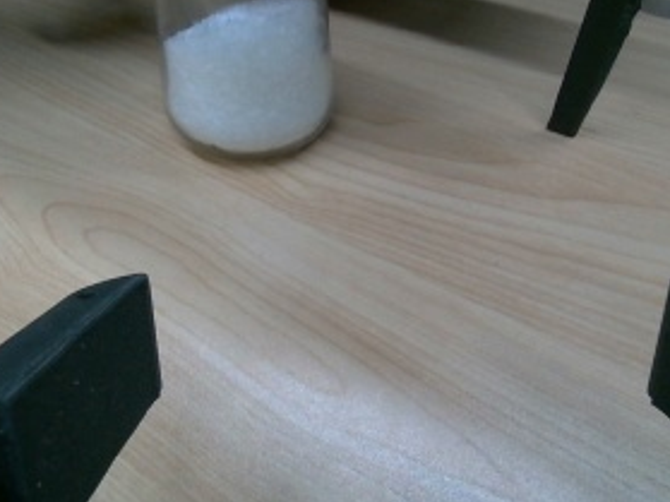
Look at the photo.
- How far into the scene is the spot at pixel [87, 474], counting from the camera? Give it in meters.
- Relative to the camera, the spot at pixel [87, 474] sits at a depth of 0.068 meters.
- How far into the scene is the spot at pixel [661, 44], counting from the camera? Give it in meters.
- Relative to the camera, the spot at pixel [661, 44] sits at a depth of 0.276 meters.
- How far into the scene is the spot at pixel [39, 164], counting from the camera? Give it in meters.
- Relative to the camera, the spot at pixel [39, 164] sits at a depth of 0.181 meters.
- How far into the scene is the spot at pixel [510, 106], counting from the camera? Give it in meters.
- Relative to the camera, the spot at pixel [510, 106] sits at a depth of 0.222 meters.
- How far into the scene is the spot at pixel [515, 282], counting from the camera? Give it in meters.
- Relative to the camera, the spot at pixel [515, 282] sits at a depth of 0.150 meters.
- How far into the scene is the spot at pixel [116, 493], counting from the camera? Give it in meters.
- Relative to the camera, the spot at pixel [116, 493] sits at a depth of 0.106 meters.
